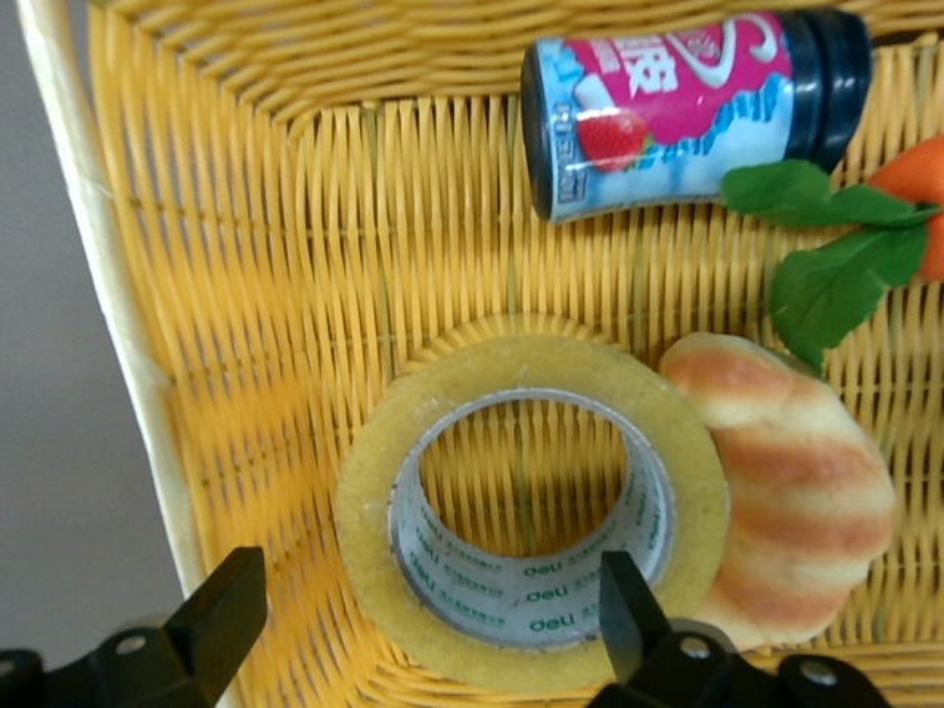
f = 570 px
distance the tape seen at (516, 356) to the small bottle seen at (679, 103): 3 inches
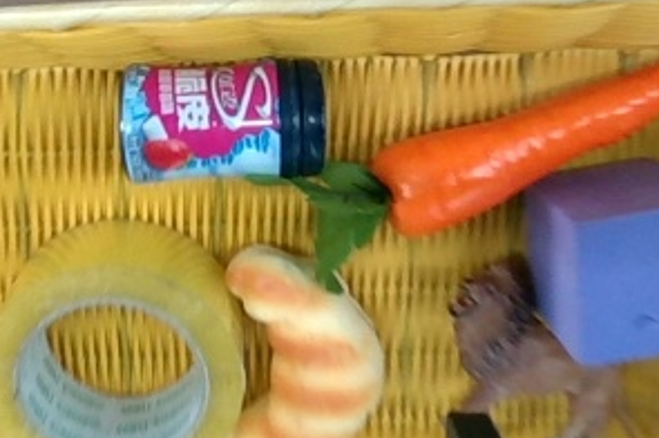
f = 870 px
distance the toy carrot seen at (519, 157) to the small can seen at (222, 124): 5 inches
